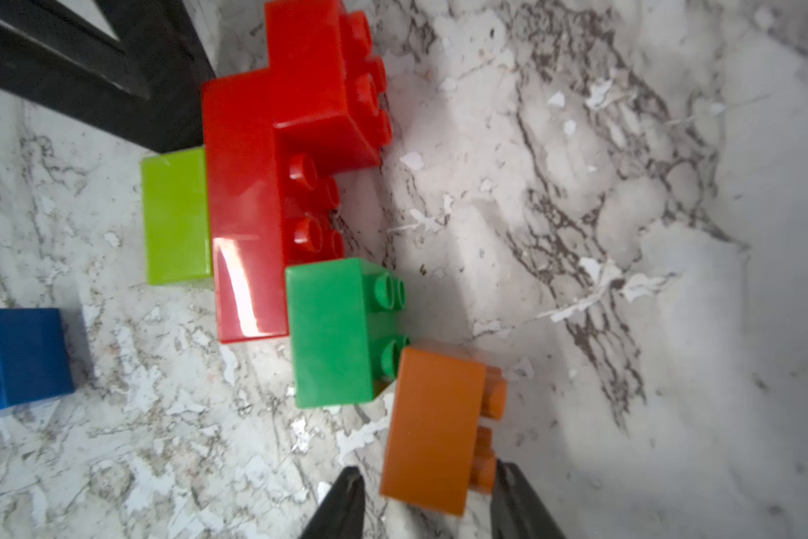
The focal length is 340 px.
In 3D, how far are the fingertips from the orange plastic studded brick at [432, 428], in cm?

It's 3.0 cm.

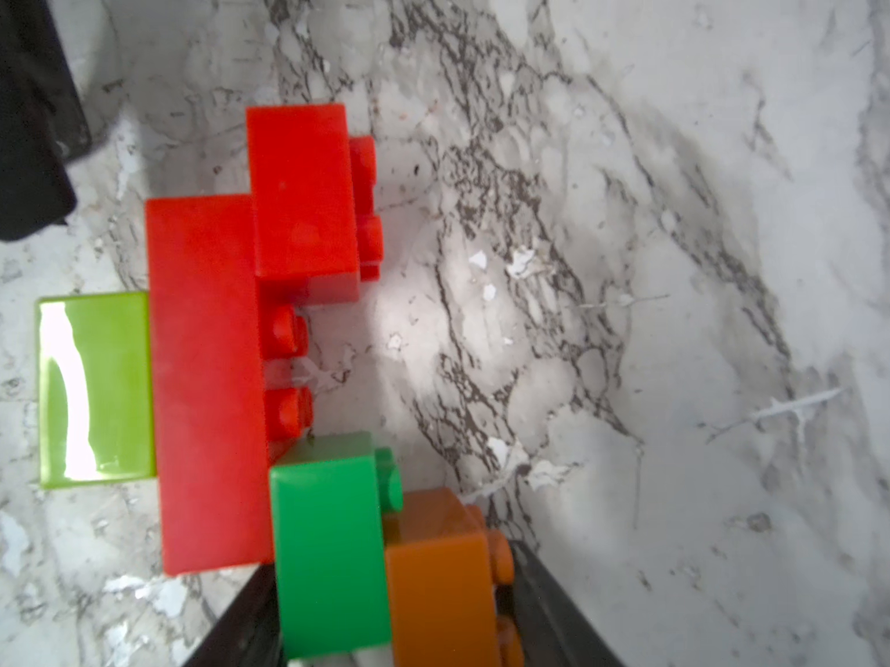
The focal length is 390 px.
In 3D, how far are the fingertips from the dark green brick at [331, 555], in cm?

It's 3.2 cm.

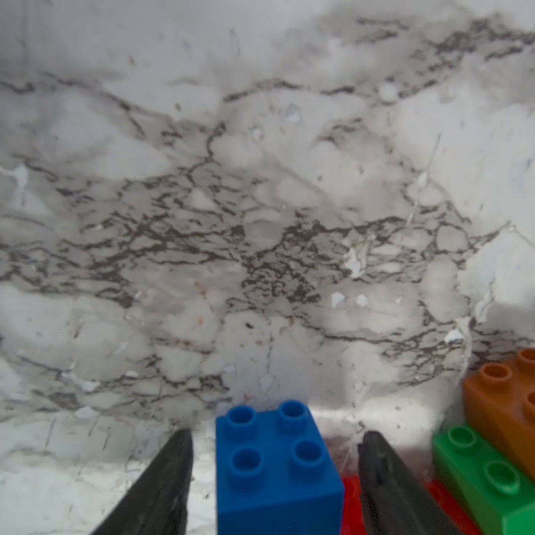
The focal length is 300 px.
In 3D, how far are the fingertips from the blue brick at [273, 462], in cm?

It's 1.6 cm.

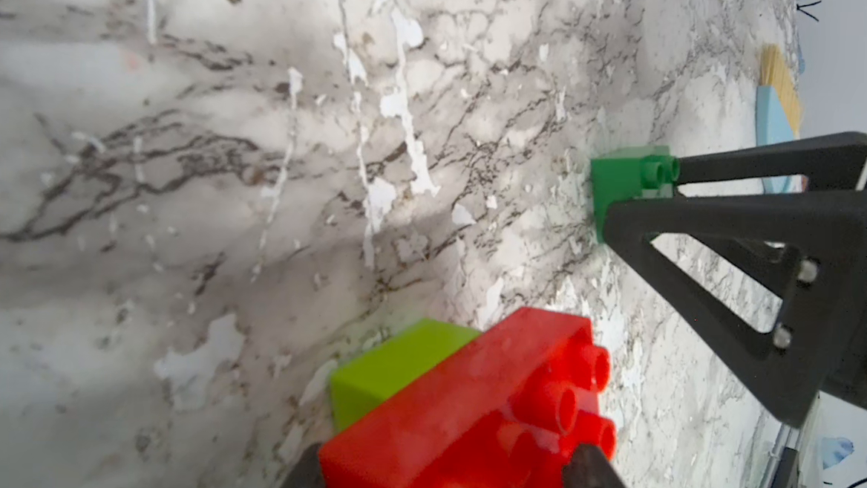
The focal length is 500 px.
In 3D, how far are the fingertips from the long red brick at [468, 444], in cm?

It's 2.2 cm.

